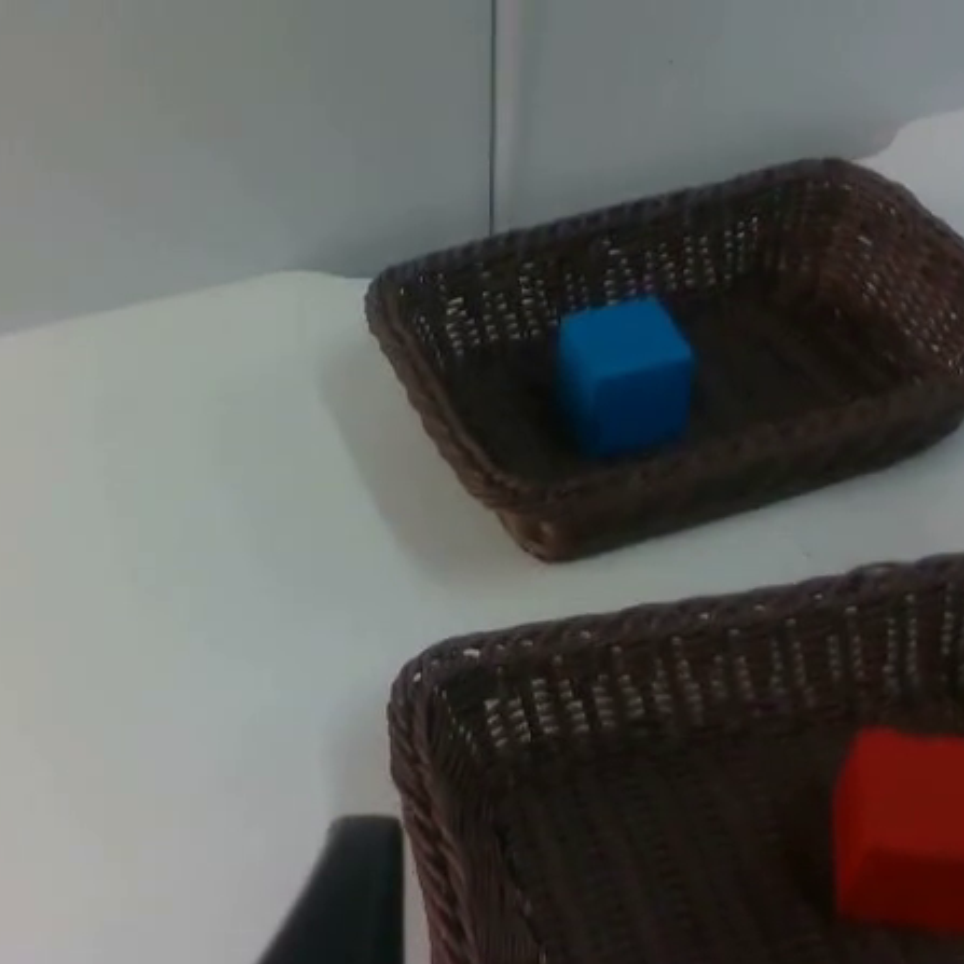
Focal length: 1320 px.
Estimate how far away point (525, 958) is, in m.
0.462
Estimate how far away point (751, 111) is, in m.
0.823
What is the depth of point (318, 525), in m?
0.642
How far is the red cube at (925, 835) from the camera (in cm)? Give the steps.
Real span ≈ 6.7 cm
Opposite edges: (915, 928), (936, 737)
Apparent span = √((936 − 915)² + (928 − 737)²) = 192 px
Distance = focal length × real span ÷ apparent span = 1320 × 6.7 ÷ 192 = 46.1 cm
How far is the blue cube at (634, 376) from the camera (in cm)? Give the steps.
Real span ≈ 6.4 cm
Opposite edges: (560, 389), (694, 366)
Apparent span = √((694 − 560)² + (389 − 366)²) = 136 px
Distance = focal length × real span ÷ apparent span = 1320 × 6.4 ÷ 136 = 62.1 cm
